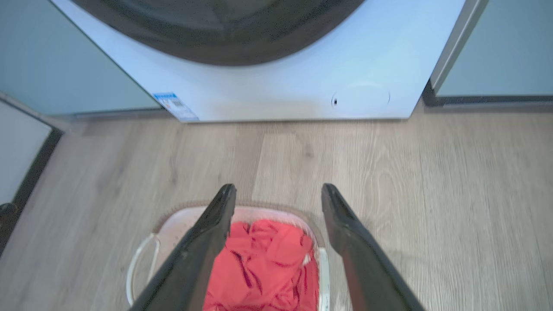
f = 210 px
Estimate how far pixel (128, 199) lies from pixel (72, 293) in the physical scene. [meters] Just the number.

0.265

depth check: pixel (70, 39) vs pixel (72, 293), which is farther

pixel (72, 293)

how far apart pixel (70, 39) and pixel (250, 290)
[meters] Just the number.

0.589

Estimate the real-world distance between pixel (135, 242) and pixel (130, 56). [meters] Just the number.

0.445

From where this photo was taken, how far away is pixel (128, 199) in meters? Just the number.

0.607

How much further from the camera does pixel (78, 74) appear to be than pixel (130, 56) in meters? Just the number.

0.096

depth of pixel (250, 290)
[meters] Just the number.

0.360

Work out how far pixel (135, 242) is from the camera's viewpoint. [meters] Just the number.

0.541

